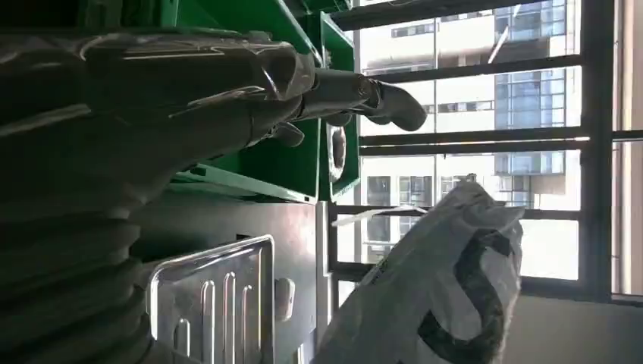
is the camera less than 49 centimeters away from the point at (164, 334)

yes

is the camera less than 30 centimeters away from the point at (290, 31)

no

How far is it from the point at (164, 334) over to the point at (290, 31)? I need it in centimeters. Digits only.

42.6

